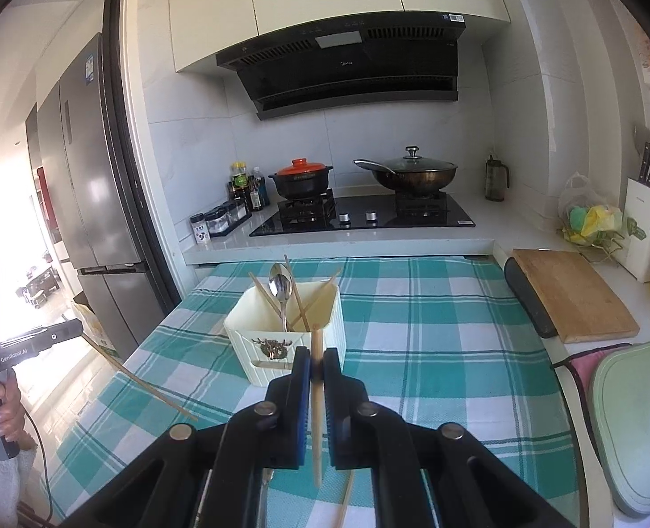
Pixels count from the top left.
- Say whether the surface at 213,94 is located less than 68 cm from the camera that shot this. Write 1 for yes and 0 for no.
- 0
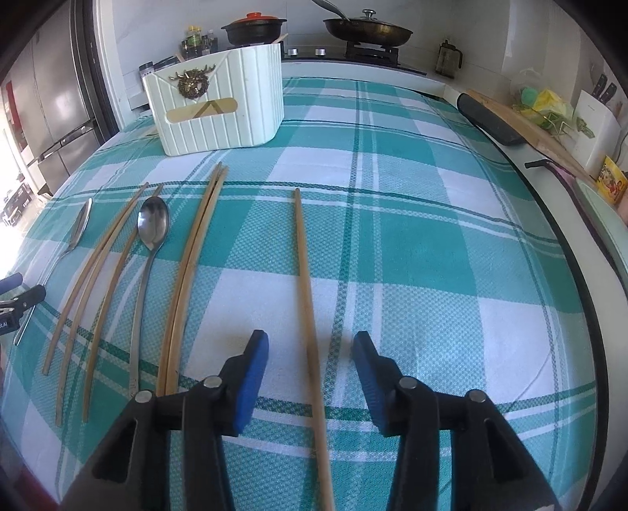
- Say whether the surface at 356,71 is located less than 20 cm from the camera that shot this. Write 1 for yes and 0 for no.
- 0
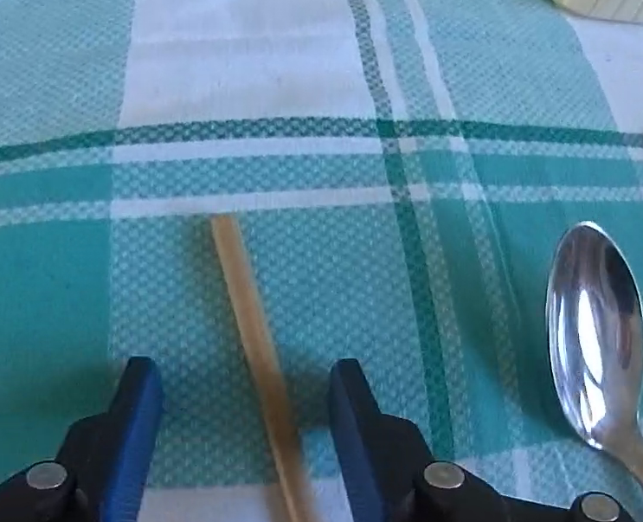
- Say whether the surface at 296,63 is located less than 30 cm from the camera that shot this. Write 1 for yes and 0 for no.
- 1
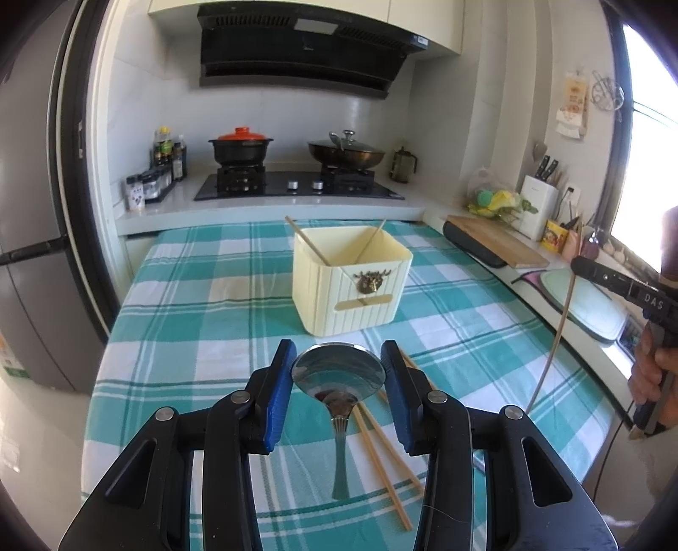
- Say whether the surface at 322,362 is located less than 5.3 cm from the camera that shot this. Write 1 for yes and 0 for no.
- 0
